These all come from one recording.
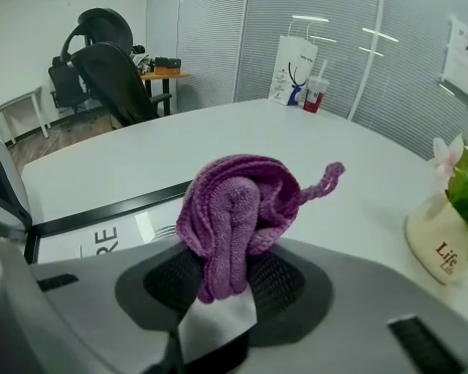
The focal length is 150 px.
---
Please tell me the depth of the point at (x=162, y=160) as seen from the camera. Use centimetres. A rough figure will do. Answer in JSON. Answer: {"estimate_cm": 20}
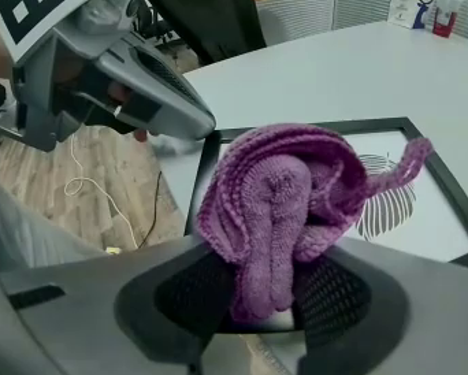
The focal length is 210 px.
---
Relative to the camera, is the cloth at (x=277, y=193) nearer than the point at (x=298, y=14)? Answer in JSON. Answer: {"estimate": true}
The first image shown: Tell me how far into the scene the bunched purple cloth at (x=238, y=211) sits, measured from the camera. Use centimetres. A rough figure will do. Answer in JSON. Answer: {"estimate_cm": 8}
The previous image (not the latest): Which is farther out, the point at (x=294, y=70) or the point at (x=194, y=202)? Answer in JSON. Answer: {"estimate": "point at (x=294, y=70)"}
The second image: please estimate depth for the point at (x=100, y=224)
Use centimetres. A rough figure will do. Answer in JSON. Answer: {"estimate_cm": 108}
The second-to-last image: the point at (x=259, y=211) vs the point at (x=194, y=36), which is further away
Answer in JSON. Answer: {"estimate": "point at (x=194, y=36)"}
